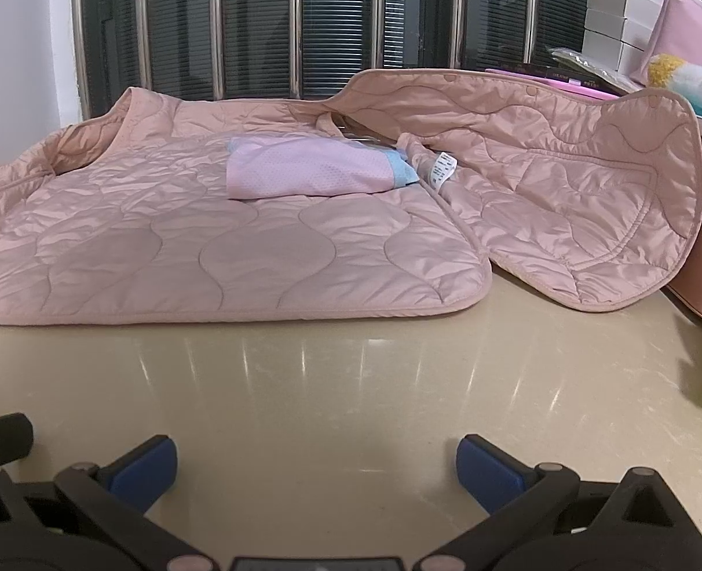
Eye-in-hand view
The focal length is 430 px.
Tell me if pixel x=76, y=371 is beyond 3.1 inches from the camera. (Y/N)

Y

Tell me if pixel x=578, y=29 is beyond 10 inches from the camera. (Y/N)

Y

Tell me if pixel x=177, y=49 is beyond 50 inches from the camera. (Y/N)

N

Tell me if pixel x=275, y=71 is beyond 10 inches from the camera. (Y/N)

Y

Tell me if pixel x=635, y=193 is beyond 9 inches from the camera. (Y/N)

Y

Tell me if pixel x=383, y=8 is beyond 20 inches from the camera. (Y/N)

Y

